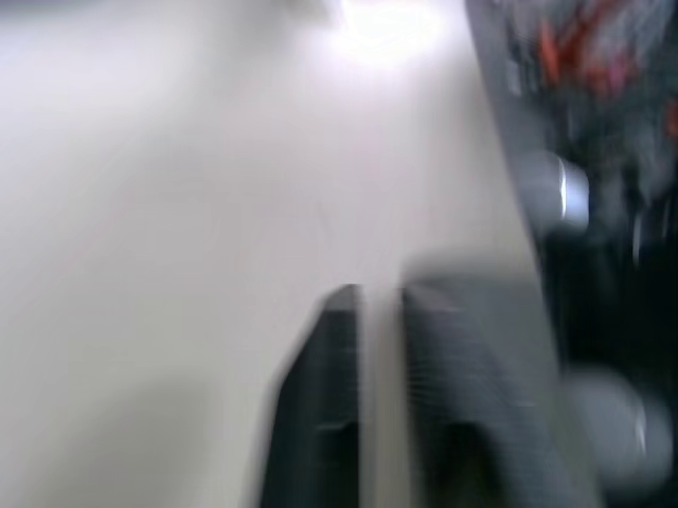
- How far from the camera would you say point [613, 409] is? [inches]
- Somewhere near 13.0 in.
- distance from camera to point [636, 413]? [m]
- I'd say 0.327 m.
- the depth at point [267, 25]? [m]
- Close to 0.301 m.
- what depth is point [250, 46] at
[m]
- The camera is 0.281 m from point [250, 46].
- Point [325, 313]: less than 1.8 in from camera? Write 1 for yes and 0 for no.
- 0
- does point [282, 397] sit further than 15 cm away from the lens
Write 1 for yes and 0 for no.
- 0
